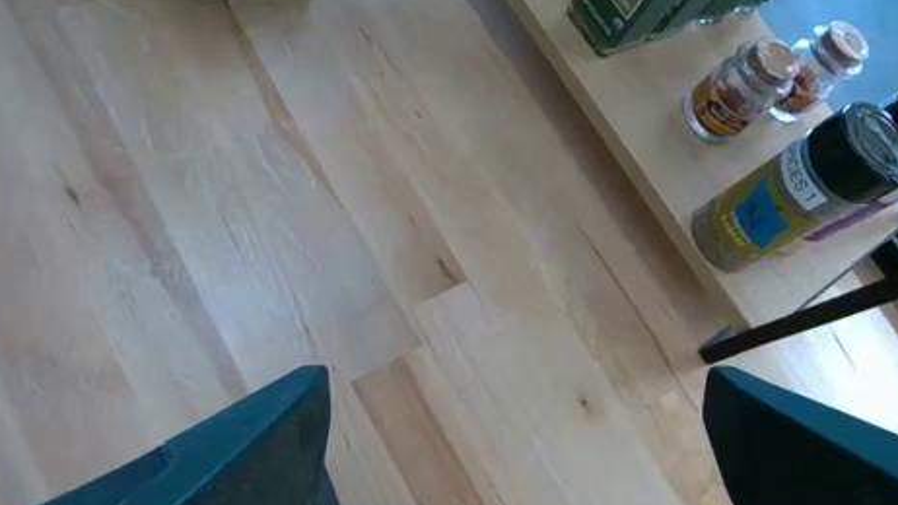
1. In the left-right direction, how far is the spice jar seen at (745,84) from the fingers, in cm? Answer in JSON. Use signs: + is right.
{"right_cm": 15.5}
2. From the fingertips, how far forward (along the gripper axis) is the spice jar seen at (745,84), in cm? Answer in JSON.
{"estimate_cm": 28.6}
